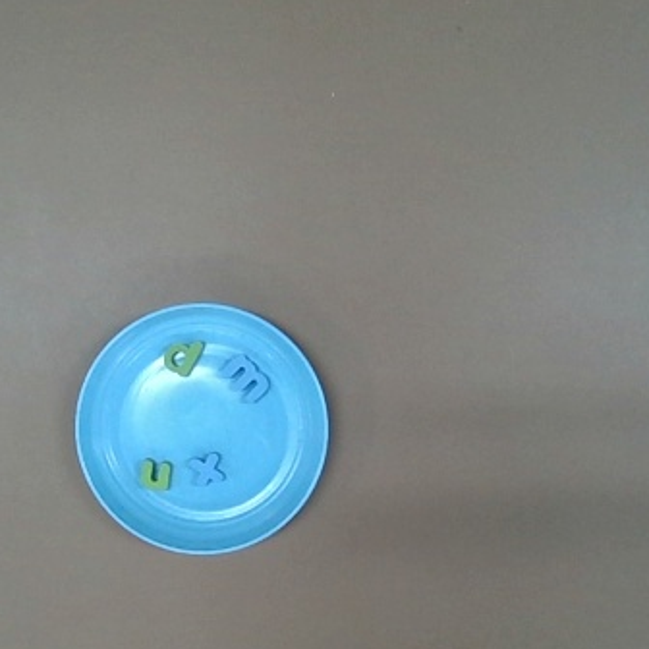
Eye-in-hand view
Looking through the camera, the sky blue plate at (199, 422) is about 610mm away.
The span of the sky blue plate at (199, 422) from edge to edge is 199mm.
